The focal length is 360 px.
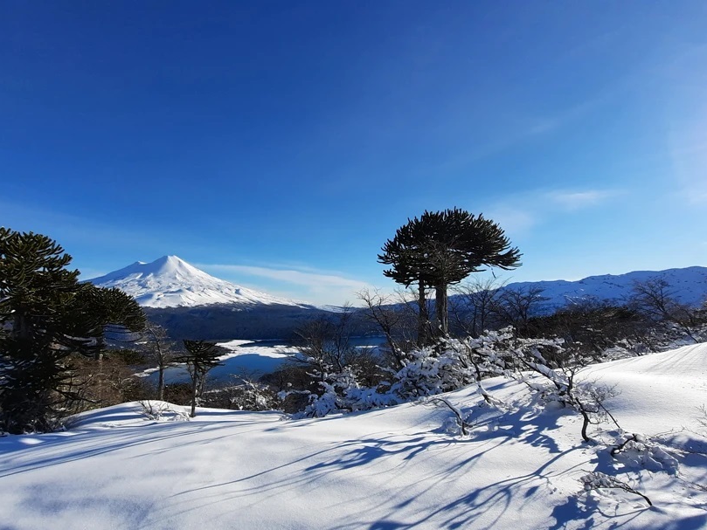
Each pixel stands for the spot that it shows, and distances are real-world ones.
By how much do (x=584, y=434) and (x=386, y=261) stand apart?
420 inches

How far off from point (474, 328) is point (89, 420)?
52.1 feet

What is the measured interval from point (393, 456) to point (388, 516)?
3.14 feet

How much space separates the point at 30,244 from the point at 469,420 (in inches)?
545

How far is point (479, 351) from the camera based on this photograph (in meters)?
5.87

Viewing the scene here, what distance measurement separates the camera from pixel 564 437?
3.57 metres

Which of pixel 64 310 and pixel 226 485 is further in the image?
pixel 64 310

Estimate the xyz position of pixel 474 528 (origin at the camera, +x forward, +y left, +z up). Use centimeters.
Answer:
(216, -70, -156)

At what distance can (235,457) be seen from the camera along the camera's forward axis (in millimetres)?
3224

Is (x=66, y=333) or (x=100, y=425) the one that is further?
(x=66, y=333)

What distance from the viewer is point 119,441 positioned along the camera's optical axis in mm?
4594

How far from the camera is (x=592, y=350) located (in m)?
13.5

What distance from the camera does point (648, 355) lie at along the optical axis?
662 centimetres

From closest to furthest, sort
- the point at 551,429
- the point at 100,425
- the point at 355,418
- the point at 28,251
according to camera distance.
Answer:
1. the point at 551,429
2. the point at 355,418
3. the point at 100,425
4. the point at 28,251

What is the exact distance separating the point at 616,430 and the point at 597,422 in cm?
17

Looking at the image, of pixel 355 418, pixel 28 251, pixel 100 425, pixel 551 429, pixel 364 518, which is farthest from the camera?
pixel 28 251

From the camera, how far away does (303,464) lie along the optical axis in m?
3.04

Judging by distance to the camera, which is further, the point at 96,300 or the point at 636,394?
the point at 96,300

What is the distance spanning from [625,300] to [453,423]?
136 ft

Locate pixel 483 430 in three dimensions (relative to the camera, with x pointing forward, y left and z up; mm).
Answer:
(3980, -1391, -1802)

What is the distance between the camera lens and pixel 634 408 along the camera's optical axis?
396 centimetres

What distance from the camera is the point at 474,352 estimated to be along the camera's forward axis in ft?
22.5

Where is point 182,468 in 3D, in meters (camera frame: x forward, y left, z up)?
(2.93, 1.45, -1.72)
